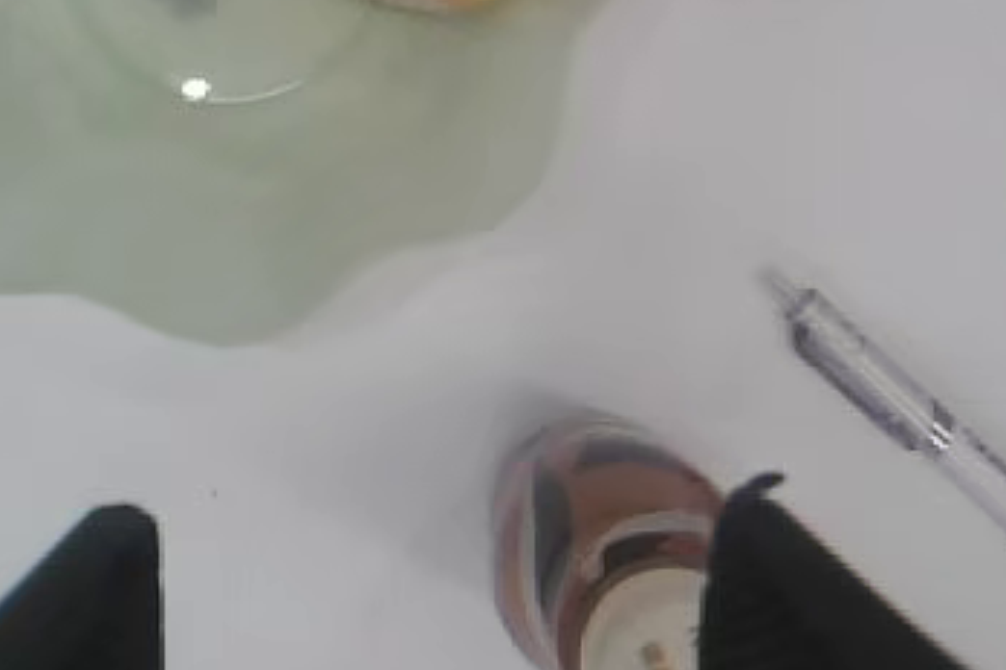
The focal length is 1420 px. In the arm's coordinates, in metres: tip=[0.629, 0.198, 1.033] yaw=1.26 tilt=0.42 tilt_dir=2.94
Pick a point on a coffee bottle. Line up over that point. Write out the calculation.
Coffee bottle: at (620, 596)
Where the gripper would land: (465, 395)
Offset right in the image ≈ 0.027 m
Offset up in the image ≈ -0.022 m
Image right, in the arm's axes = (cos(yaw), sin(yaw)) = (cos(1.26), sin(1.26)) = (0.306, 0.952)
Image up, in the arm's axes = (-sin(yaw), cos(yaw)) = (-0.952, 0.306)
Move = offset right × image right + offset up × image up = 0.027 × (0.306, 0.952) + (-0.022) × (-0.952, 0.306) = (0.029, 0.019) m
Goal = tip + move = (0.629, 0.198) + (0.029, 0.019) = (0.658, 0.217) m
Distance to move = √(0.029² + 0.019²) = 0.035 m
Lined up before moving (within 0.02 m)? 0.035 ≥ 0.02, so no
